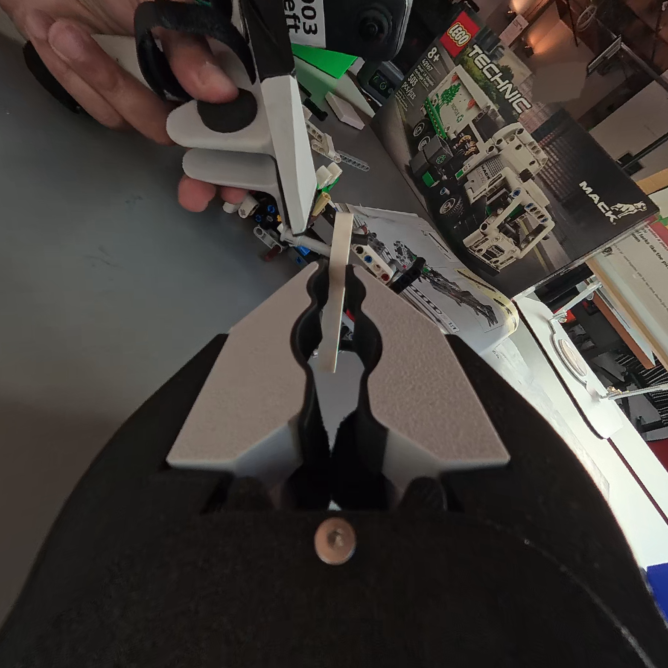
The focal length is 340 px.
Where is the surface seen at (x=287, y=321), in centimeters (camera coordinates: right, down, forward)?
(-1.3, -0.4, 10.0)

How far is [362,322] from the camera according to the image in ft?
0.343

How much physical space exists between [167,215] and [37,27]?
0.091 meters

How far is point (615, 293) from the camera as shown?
1.355 ft

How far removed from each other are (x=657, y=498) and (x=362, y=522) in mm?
622

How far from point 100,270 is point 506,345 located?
395 millimetres

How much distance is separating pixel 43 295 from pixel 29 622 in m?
0.125

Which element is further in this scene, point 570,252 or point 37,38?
point 570,252

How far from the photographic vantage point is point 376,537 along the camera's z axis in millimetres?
53

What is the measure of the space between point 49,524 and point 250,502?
0.092 meters

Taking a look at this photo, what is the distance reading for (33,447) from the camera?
11.6 centimetres

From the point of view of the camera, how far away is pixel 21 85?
0.566ft

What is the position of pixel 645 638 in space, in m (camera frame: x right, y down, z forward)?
(0.040, 0.038, 0.046)

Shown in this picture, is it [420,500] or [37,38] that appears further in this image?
[37,38]

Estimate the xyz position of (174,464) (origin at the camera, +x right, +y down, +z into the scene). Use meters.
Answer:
(-0.029, 0.024, 0.067)

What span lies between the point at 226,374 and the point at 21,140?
176mm

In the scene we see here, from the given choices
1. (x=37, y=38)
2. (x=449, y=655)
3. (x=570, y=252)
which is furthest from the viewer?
(x=570, y=252)

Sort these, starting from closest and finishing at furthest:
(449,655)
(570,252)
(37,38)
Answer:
1. (449,655)
2. (37,38)
3. (570,252)

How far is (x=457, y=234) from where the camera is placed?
0.455 meters

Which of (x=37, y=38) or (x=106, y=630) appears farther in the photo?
(x=37, y=38)

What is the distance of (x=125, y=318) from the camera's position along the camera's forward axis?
0.497ft

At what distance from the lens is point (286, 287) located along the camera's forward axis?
4.54 inches

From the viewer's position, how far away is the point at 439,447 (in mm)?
68
